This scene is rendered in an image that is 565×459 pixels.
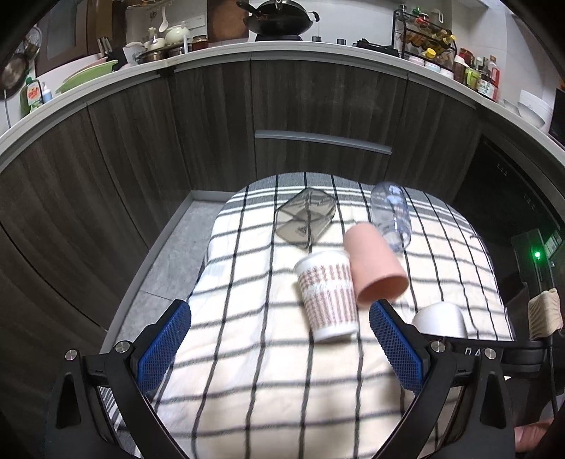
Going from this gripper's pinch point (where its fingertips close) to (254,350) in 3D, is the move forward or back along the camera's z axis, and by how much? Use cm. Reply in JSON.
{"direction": "forward", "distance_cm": 9.7}

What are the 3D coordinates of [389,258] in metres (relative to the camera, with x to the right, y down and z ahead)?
(0.133, 0.023, 0.241)

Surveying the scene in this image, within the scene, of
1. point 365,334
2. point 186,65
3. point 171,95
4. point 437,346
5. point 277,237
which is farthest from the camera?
point 171,95

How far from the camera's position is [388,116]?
0.674m

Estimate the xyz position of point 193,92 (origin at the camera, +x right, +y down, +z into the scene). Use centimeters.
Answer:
(-36.5, -62.4, 71.1)

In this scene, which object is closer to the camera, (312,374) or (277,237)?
(312,374)

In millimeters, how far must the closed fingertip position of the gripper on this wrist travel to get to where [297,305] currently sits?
150

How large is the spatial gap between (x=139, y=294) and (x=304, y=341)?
0.845m

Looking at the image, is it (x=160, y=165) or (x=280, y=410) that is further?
(x=160, y=165)

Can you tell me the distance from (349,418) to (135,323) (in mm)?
854

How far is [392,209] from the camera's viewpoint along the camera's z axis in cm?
31.0

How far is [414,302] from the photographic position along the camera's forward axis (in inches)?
10.56

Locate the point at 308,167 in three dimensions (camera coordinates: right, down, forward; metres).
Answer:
(0.126, -0.318, 0.919)

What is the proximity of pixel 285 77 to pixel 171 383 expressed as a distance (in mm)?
905

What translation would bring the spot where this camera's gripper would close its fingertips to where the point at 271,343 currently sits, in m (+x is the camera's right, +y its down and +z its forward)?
(-0.009, 0.087, 0.104)

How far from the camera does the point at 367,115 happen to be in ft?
2.285

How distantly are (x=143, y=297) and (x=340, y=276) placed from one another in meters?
0.876

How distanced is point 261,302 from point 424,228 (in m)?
0.350

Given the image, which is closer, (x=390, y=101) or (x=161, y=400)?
(x=161, y=400)

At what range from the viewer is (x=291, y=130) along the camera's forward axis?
31.76 inches

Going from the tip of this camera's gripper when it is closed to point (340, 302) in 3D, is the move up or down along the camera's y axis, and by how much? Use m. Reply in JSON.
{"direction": "down", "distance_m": 0.031}

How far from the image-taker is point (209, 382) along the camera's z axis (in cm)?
19.8

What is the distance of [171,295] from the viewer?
0.799m

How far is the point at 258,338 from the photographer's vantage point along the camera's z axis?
0.238 m

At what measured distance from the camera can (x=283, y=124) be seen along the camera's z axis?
0.793m

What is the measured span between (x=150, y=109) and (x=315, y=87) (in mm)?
651

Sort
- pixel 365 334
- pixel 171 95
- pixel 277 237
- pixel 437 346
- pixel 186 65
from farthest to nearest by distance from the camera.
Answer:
pixel 171 95 > pixel 186 65 > pixel 277 237 > pixel 365 334 > pixel 437 346
